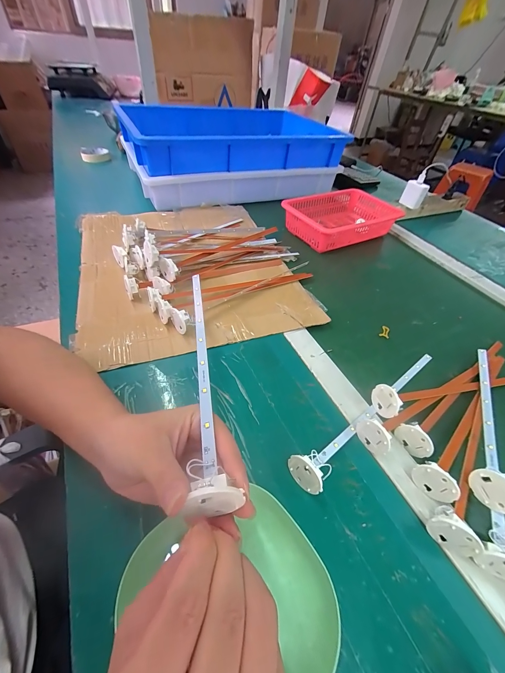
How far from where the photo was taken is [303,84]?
39.83 inches

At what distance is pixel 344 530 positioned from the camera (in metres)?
0.247

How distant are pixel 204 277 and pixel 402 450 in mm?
391

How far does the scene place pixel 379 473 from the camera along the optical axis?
0.286 m

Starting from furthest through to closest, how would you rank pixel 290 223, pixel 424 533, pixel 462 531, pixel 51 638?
pixel 290 223, pixel 51 638, pixel 424 533, pixel 462 531

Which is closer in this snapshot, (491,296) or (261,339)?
(261,339)

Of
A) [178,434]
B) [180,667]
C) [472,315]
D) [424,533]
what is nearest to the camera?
[180,667]

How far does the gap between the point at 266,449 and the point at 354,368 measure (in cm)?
18.2

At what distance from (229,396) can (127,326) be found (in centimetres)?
20.1

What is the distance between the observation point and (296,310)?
0.449 m

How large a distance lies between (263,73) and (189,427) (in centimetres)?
141.1

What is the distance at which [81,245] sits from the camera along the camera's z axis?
0.542 m

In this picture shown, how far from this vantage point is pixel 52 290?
5.555 ft

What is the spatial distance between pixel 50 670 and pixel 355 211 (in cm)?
100.1

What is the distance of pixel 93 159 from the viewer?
3.009 feet

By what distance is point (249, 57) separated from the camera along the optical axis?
39.95 inches

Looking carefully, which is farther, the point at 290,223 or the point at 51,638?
the point at 290,223

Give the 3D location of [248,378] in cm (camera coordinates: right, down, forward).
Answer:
(-0.7, 5.7, 35.5)

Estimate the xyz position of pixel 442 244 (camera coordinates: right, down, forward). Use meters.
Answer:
(0.459, -0.221, 0.687)

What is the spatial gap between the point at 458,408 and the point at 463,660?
234 mm

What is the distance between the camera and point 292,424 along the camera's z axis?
313 millimetres

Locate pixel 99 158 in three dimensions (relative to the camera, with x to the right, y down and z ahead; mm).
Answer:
(-528, -606, 935)
